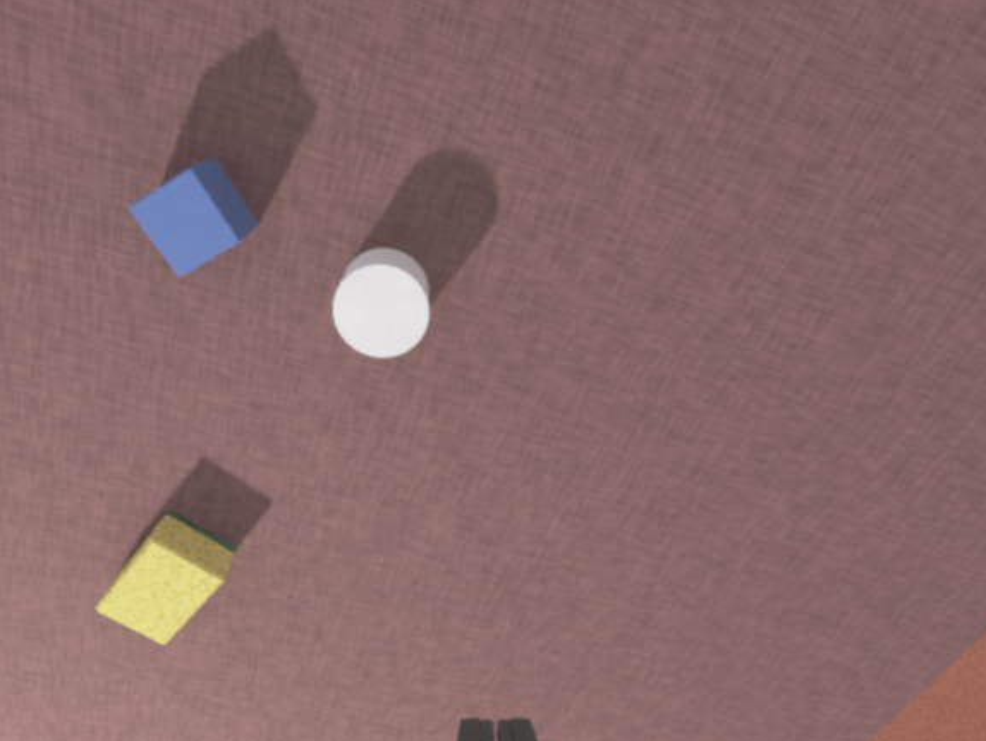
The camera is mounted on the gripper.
[request] can u tell if the cylinder is left or right of gripper
[reply] left
[request] find the forward offset of the point at (469, 177) from the fingertips along the approach axis
Use cm.
[reply] approx. 32.4 centimetres
[request] How far off is the sponge near (167, 578) from the hand's fingertips, in cm?
[reply] approx. 41.6 centimetres
[request] what sideways move puts the gripper in line with the block near (194, 215), in cm?
[reply] 13.9 centimetres to the left
[request] Teleop check — nudging the hand 10 centimetres forward, would it still be short of the point at (816, 353)? (yes/no)
[reply] yes
[request] To point my fingers straight at the block near (194, 215), up or down in my image?
[reply] up
[request] Would the gripper still be short of the block near (194, 215) after advancing 10 centimetres in the direction it points? (yes/no)
[reply] yes
